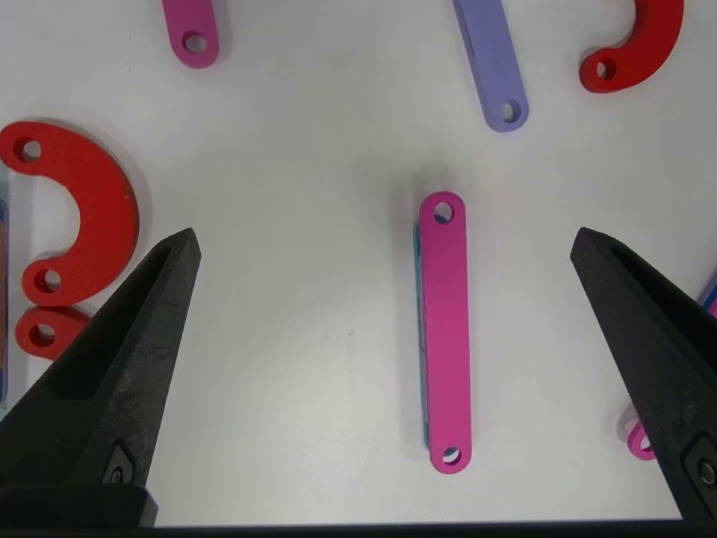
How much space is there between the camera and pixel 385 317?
22.4cm

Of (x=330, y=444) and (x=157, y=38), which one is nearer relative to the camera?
(x=157, y=38)

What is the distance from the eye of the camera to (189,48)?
0.627 feet

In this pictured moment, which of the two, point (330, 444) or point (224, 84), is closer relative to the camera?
point (224, 84)

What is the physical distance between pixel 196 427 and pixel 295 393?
1.84 inches

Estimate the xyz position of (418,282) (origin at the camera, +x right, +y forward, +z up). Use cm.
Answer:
(2.8, 22.3, -0.6)

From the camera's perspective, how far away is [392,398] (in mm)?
230

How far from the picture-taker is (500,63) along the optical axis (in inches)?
8.11

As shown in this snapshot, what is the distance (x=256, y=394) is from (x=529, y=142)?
172 mm

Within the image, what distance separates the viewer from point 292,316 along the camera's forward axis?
0.216 meters

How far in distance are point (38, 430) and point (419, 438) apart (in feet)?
0.635

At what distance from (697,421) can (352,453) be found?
0.574 feet

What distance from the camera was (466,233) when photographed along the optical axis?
0.742ft

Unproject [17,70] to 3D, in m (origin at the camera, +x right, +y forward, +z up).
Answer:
(-0.134, 0.186, 0.078)

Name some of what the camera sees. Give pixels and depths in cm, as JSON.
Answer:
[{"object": "single pink strip", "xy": [444, 329], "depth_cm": 21.9}]

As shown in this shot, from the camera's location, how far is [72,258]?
18.8cm

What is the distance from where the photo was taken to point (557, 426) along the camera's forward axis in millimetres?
248

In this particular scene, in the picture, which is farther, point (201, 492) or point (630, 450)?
point (630, 450)
